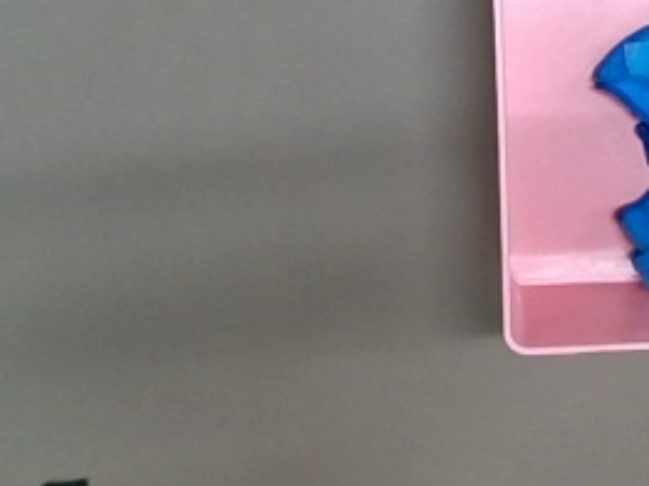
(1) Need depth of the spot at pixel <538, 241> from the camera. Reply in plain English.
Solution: The spot at pixel <538, 241> sits about 64.3 centimeters away.
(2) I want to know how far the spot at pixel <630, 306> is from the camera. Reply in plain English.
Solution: I'd say 60.8 centimeters.
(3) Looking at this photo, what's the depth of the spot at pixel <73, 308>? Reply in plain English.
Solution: Close to 69.7 centimeters.
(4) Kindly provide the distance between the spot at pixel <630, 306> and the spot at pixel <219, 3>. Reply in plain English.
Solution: It's about 33.2 centimeters.
